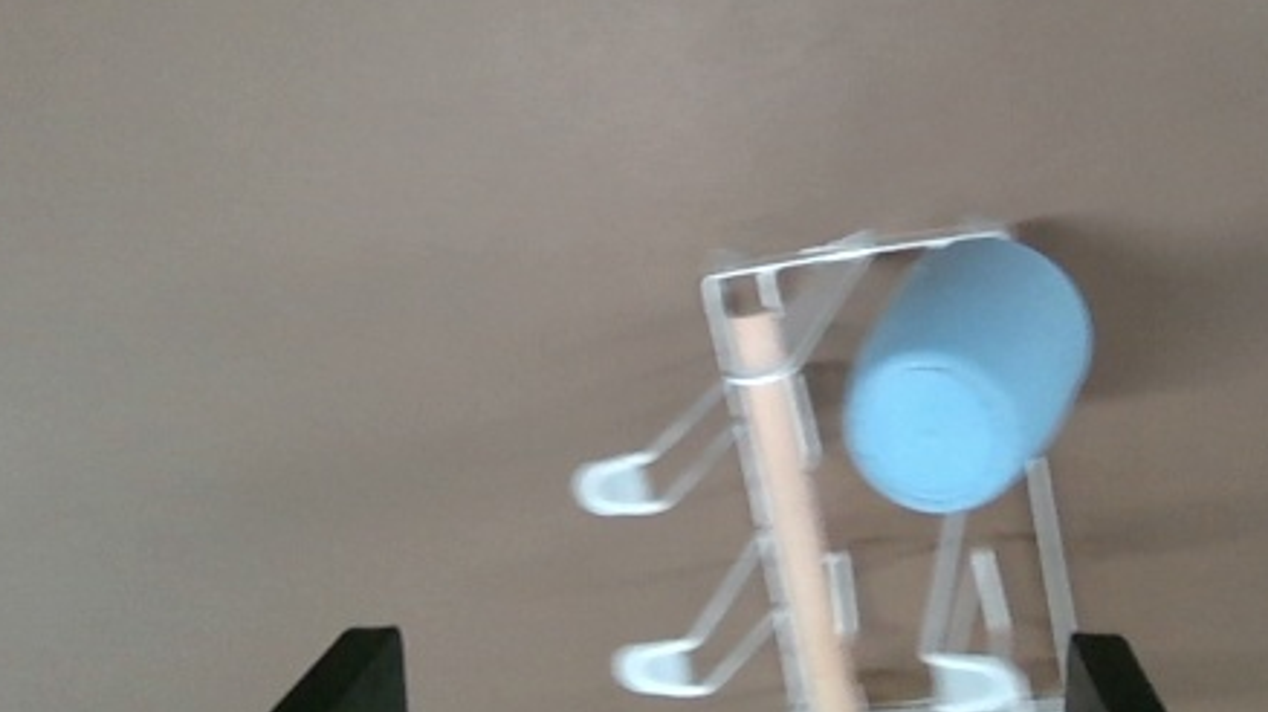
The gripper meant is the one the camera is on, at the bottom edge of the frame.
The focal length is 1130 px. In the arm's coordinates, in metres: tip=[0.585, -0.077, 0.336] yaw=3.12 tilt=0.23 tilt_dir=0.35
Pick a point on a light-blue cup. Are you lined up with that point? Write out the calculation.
Light-blue cup: pixel (965, 377)
Going straight down, the gripper lands at: (897, 380)
Gap right in the picture ~ 0.021 m
Gap up in the picture ~ 0.001 m
Picture right, in the arm's axes = (cos(yaw), sin(yaw)) = (cos(3.12), sin(3.12)) = (-1.000, 0.022)
Picture up, in the arm's axes = (-sin(yaw), cos(yaw)) = (-0.022, -1.000)
Move = gap right * picture right + gap up * picture up = 0.021 * (-1.000, 0.022) + 0.001 * (-0.022, -1.000) = (-0.021, -0.001) m
New position = tip + move = (0.585, -0.077) + (-0.021, -0.001) = (0.564, -0.078) m
Length of the move = sqrt((-0.021)**2 + (-0.001)**2) = 0.021 m
Lined up (within 0.02 m)? 0.021 >= 0.02, so no
